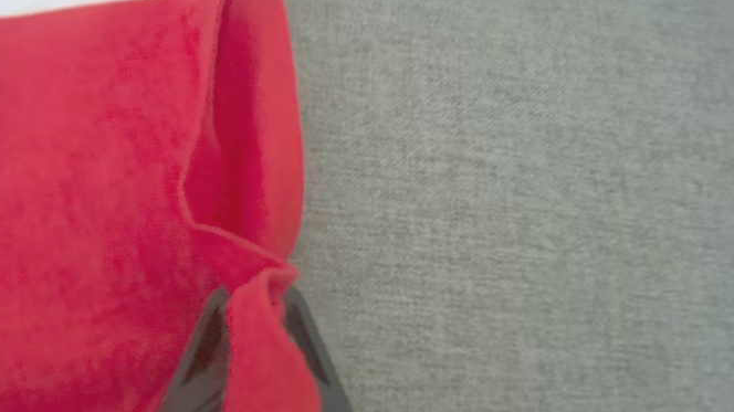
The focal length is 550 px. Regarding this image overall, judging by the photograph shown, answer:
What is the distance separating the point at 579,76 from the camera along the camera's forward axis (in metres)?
0.14

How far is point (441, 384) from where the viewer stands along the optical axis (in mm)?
100

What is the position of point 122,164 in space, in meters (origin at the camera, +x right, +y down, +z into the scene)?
(-0.047, -0.009, 0.100)

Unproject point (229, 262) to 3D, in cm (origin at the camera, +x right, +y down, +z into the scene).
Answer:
(-2.4, 1.0, 9.1)

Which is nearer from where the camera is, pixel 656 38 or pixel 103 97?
pixel 103 97

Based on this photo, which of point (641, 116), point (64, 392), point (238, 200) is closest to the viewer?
point (64, 392)

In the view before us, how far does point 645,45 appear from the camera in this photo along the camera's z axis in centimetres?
14.6

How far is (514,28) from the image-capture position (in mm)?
138

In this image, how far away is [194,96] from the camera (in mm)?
108

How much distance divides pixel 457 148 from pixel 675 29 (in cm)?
7.1

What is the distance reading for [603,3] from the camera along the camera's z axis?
0.15 meters

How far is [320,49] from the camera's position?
0.12 meters

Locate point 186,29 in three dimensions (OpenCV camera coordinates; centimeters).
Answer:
(-3.8, -3.7, 11.5)

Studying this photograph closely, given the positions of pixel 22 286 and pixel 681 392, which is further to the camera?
pixel 681 392

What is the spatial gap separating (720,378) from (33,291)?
13.4 centimetres

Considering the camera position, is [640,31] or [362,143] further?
[640,31]

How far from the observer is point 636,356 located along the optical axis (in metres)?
0.11

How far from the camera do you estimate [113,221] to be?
9.5 centimetres

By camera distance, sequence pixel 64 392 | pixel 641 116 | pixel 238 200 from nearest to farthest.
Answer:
pixel 64 392 → pixel 238 200 → pixel 641 116

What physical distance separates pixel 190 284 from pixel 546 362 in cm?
6.9

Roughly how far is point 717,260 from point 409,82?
0.249 feet

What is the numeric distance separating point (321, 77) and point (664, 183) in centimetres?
7.8
